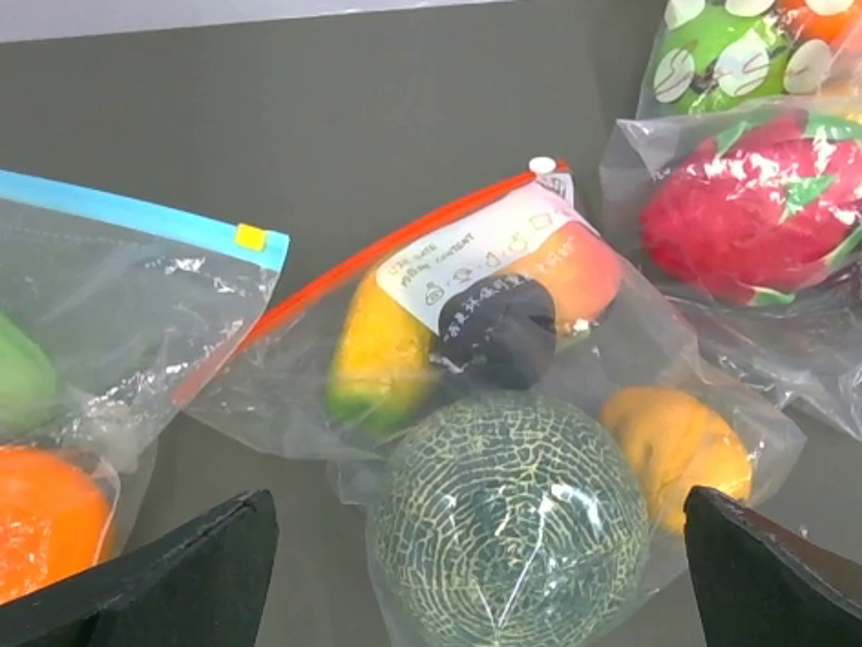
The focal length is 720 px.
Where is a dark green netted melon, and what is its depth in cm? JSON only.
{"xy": [510, 530], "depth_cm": 26.7}
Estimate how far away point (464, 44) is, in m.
0.49
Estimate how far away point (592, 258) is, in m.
0.36
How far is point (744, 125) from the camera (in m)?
0.37
